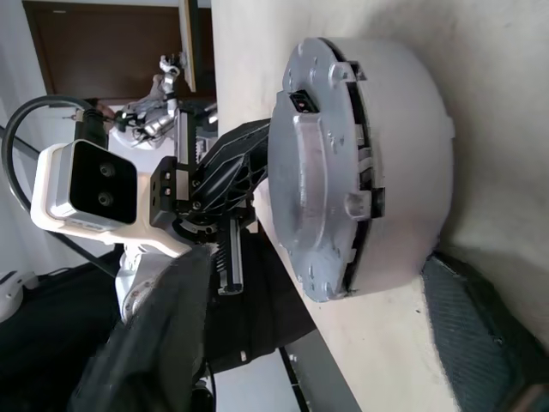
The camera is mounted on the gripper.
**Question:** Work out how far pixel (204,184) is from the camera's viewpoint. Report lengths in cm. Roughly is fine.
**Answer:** Estimated at 18 cm.

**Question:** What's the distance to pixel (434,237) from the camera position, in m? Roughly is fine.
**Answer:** About 0.09 m from the camera.

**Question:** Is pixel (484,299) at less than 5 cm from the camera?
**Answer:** No.

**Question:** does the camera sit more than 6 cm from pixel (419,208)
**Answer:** Yes.

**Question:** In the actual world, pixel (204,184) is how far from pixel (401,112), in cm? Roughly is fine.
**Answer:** Looks like 12 cm.

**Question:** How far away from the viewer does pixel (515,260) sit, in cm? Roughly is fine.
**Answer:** Close to 8 cm.

